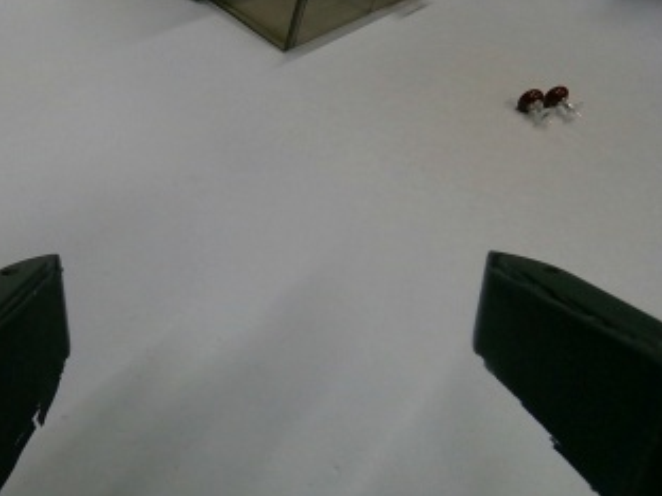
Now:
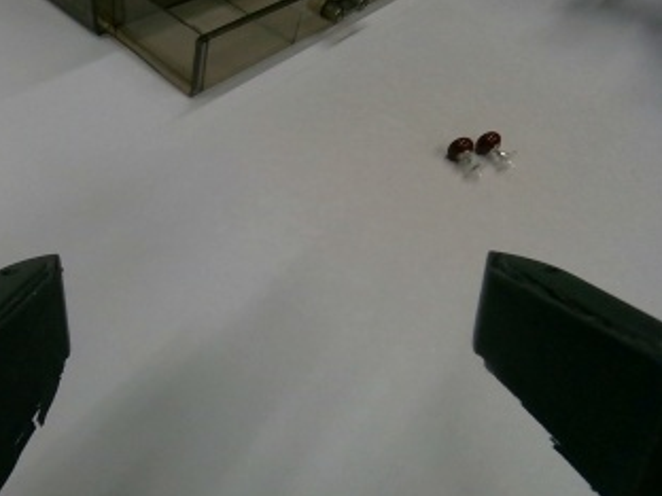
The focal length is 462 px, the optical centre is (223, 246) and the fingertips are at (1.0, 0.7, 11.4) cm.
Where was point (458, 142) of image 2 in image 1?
[528, 94]
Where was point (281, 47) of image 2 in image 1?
[358, 16]
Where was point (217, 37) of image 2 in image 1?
out of view
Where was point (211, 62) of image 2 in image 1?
[304, 20]
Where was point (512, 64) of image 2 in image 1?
[573, 35]
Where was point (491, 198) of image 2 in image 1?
[560, 142]
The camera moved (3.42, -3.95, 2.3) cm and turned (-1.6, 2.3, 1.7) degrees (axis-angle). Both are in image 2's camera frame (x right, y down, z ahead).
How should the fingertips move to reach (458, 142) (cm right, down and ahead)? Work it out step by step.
Match in image 1: (528, 94)
Lens distortion: small
With the camera's turn undone = (528, 94) rotated by (1.6, -2.3, -1.7) degrees = (500, 75)
Disparity in y = 75 - 142 = -67 px
Pixels from centre = 75 - 246 = -171 px
Depth = (focal length * move down - pixels from centre * move ahead) / disparity = (462 * (-3.95) - (-171) * 2.3) / (-67) = (-1824.9 - (-393.3)) / (-67) = -1431.6 / (-67) = 21.4 cm
Right of the camera = (x - centre x) * depth / focal length = (458 - 223) * 21.4 / 462 = 10.9 cm
Down from the camera = (y - centre y) * depth / focal length = (142 - 246) * 21.4 / 462 = -4.8 cm
From the fingertips = (right, down, depth) - fingertips = (10.9, -4.8, 21.4) - (1.0, 0.7, 11.4) = (9.9, -5.5, 10.0) cm
Between the fingers? no
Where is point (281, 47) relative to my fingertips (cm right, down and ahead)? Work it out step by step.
Match in image 1: (358, 16)
Lens distortion: small
With the camera's turn undone = (358, 16) rotated by (1.6, -2.3, -1.7) degrees = (333, -1)
Disparity in x = 333 - 281 = 52 px
Pixels from centre = 333 - 223 = 110 px
Depth = (focal length * move right - pixels from centre * move ahead) / disparity = (462 * 3.42 - 110 * 2.3) / 52 = (1580.04 - 253) / 52 = 1327.04 / 52 = 25.5 cm
Right of the camera = (x - centre x) * depth / focal length = (281 - 223) * 25.5 / 462 = 3.2 cm
Down from the camera = (y - centre y) * depth / focal length = (47 - 246) * 25.5 / 462 = -11.0 cm
From the fingertips = (right, down, depth) - fingertips = (3.2, -11.0, 25.5) - (1.0, 0.7, 11.4) = (2.2, -11.7, 14.1) cm
Between the fingers? no
